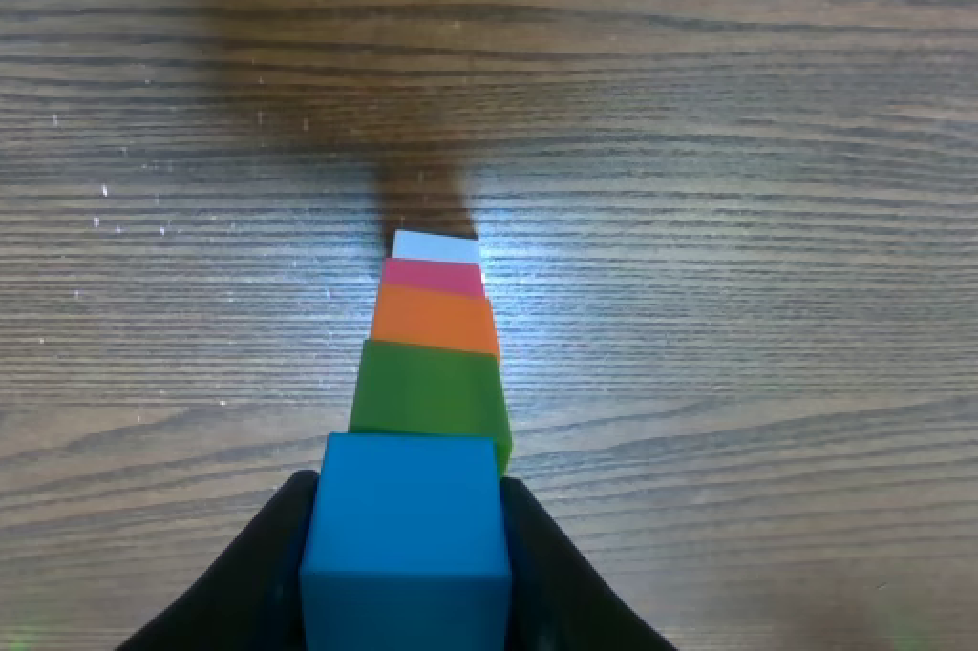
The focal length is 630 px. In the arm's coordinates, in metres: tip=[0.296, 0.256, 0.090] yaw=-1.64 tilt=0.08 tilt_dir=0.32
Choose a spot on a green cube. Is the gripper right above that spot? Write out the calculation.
Green cube: at (430, 388)
Where the gripper would land: (404, 506)
Gap right in the image ≈ 0.004 m
Gap up in the image ≈ 0.014 m
Image right, in the arm's axes = (cos(yaw), sin(yaw)) = (cos(-1.64), sin(-1.64)) = (-0.069, -0.998)
Image up, in the arm's axes = (-sin(yaw), cos(yaw)) = (0.998, -0.069)
Move = gap right × image right + gap up × image up = 0.004 × (-0.069, -0.998) + 0.014 × (0.998, -0.069) = (0.014, -0.005) m
Goal = tip + move = (0.296, 0.256) + (0.014, -0.005) = (0.310, 0.251) m
Distance to move = √(0.014² + (-0.005)²) = 0.015 m
Lined up (within 0.02 m)? 0.015 < 0.02, so yes
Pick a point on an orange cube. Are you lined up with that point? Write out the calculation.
Orange cube: at (434, 317)
Where the gripper would land: (404, 506)
Gap right in the image ≈ 0.004 m
Gap up in the image ≈ 0.016 m
Image right, in the arm's axes = (cos(yaw), sin(yaw)) = (cos(-1.64), sin(-1.64)) = (-0.069, -0.998)
Image up, in the arm's axes = (-sin(yaw), cos(yaw)) = (0.998, -0.069)
Move = gap right × image right + gap up × image up = 0.004 × (-0.069, -0.998) + 0.016 × (0.998, -0.069) = (0.016, -0.005) m
Goal = tip + move = (0.296, 0.256) + (0.016, -0.005) = (0.312, 0.251) m
Distance to move = √(0.016² + (-0.005)²) = 0.017 m
Lined up (within 0.02 m)? 0.017 < 0.02, so yes
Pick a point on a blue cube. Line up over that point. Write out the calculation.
Blue cube: at (405, 535)
Where the gripper would land: (404, 506)
Gap right in the image ≈ 0.001 m
Gap up in the image ≈ 0.012 m (measured in the arm's xy plane; from this camera angle, the point appears below the landing spot)
Image right, in the arm's axes = (cos(yaw), sin(yaw)) = (cos(-1.64), sin(-1.64)) = (-0.069, -0.998)
Image up, in the arm's axes = (-sin(yaw), cos(yaw)) = (0.998, -0.069)
Move = gap right × image right + gap up × image up = 0.001 × (-0.069, -0.998) + 0.012 × (0.998, -0.069) = (0.012, -0.002) m
Goal = tip + move = (0.296, 0.256) + (0.012, -0.002) = (0.308, 0.254) m
Distance to move = √(0.012² + (-0.002)²) = 0.012 m
Already lined up (within 0.02 m)? 0.012 < 0.02, so yes
